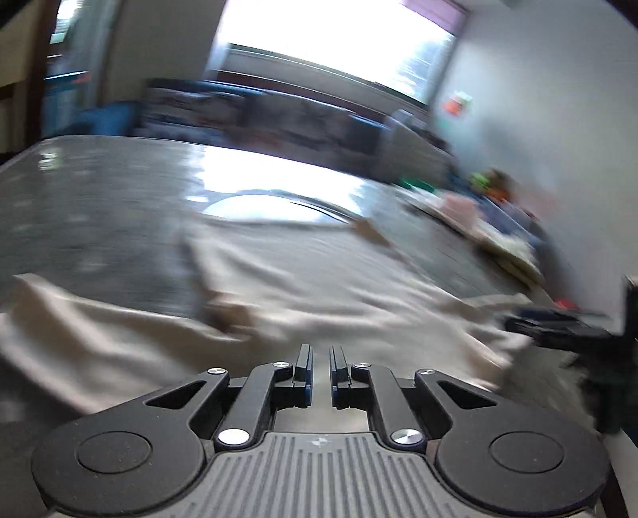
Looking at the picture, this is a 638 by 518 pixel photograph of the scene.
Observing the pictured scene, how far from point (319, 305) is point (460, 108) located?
2.471 meters

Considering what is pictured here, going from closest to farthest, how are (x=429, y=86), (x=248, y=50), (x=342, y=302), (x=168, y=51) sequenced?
(x=342, y=302), (x=168, y=51), (x=248, y=50), (x=429, y=86)

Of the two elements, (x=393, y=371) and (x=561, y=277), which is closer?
(x=393, y=371)

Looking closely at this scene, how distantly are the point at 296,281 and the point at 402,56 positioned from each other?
3125 millimetres

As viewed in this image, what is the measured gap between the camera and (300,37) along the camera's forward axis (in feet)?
6.620

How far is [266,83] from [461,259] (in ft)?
6.607

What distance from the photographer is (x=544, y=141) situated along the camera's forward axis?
141.8cm

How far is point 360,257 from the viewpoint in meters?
0.380

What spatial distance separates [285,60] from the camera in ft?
6.567

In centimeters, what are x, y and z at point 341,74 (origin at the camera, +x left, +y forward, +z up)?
(-19.3, 222.8, 187.6)

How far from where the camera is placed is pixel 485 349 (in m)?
0.294

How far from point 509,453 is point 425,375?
48 mm

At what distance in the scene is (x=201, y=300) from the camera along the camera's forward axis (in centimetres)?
23.9

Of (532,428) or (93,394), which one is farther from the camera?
(93,394)

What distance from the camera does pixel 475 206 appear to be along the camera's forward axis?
1.929ft

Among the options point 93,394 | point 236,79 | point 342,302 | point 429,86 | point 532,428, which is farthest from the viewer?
point 429,86

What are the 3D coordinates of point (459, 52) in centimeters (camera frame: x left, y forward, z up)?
(-140.9, 210.0, 231.3)

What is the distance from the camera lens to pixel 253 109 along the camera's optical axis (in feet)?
5.151

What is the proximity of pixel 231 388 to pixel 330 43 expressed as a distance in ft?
9.892

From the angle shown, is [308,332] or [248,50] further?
[248,50]

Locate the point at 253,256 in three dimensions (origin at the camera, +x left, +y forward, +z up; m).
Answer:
(0.071, 0.306, 0.024)

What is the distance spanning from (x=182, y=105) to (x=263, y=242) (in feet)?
5.335

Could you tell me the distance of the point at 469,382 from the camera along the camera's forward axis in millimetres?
248
